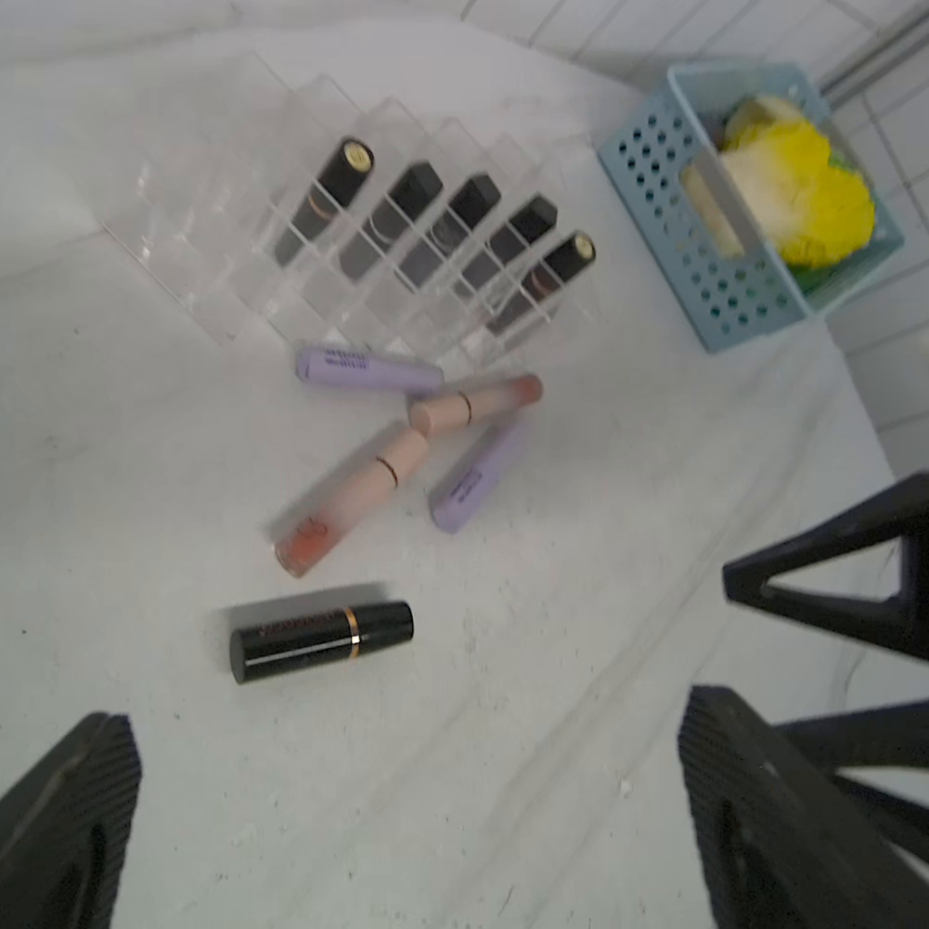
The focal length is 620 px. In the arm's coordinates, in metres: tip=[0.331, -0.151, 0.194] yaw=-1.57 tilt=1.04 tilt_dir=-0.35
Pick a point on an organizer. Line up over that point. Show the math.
Organizer: at (185, 204)
Where the gripper would land: (131, 728)
Error right in the image ≈ -0.012 m, ignoring height (the point only appears right of the landing spot because of the viewpoint)
Error up in the image ≈ 0.219 m
Image right, in the arm's axes = (cos(yaw), sin(yaw)) = (cos(-1.57), sin(-1.57)) = (0.001, -1.000)
Image up, in the arm's axes = (-sin(yaw), cos(yaw)) = (1.000, 0.001)
Move = error right · image right + error up · image up = -0.012 · (0.001, -1.000) + 0.219 · (1.000, 0.001) = (0.219, 0.012) m
Target = tip + move = (0.331, -0.151) + (0.219, 0.012) = (0.550, -0.139) m
Distance to move = √(0.219² + 0.012²) = 0.219 m
Lined up before moving (within 0.02 m)? 0.219 ≥ 0.02, so no
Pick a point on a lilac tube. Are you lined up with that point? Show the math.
Lilac tube: at (366, 365)
Where the gripper would land: (131, 728)
Error right in the image ≈ 0.089 m
Error up in the image ≈ 0.157 m
Image right, in the arm's axes = (cos(yaw), sin(yaw)) = (cos(-1.57), sin(-1.57)) = (0.001, -1.000)
Image up, in the arm's axes = (-sin(yaw), cos(yaw)) = (1.000, 0.001)
Move = error right · image right + error up · image up = 0.089 · (0.001, -1.000) + 0.157 · (1.000, 0.001) = (0.157, -0.089) m
Target = tip + move = (0.331, -0.151) + (0.157, -0.089) = (0.488, -0.240) m
Distance to move = √(0.157² + (-0.089)²) = 0.180 m
Lined up (within 0.02 m)? 0.180 ≥ 0.02, so no
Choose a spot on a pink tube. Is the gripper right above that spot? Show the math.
Pink tube: at (476, 404)
Where the gripper would land: (131, 728)
Error right in the image ≈ 0.159 m
Error up in the image ≈ 0.151 m
Image right, in the arm's axes = (cos(yaw), sin(yaw)) = (cos(-1.57), sin(-1.57)) = (0.001, -1.000)
Image up, in the arm's axes = (-sin(yaw), cos(yaw)) = (1.000, 0.001)
Move = error right · image right + error up · image up = 0.159 · (0.001, -1.000) + 0.151 · (1.000, 0.001) = (0.151, -0.159) m
Target = tip + move = (0.331, -0.151) + (0.151, -0.159) = (0.482, -0.310) m
Distance to move = √(0.151² + (-0.159)²) = 0.219 m
Lined up (within 0.02 m)? 0.219 ≥ 0.02, so no
